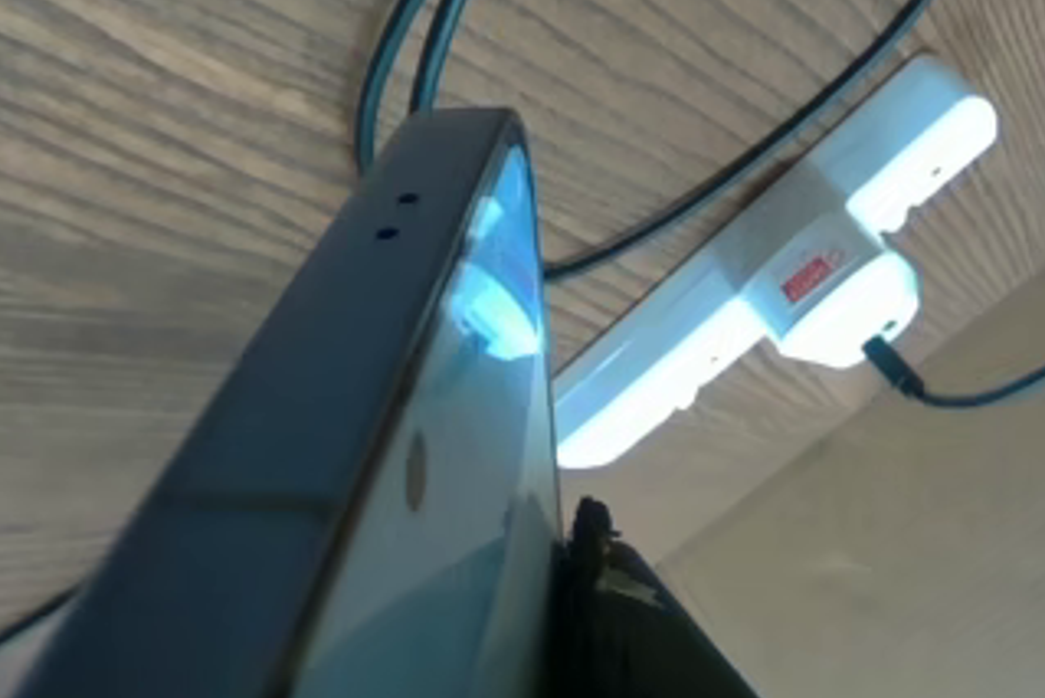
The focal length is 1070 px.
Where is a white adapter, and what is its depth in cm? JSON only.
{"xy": [797, 276], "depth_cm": 35.8}
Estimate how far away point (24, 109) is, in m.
0.199
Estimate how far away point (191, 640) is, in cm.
4.8
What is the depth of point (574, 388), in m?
0.416
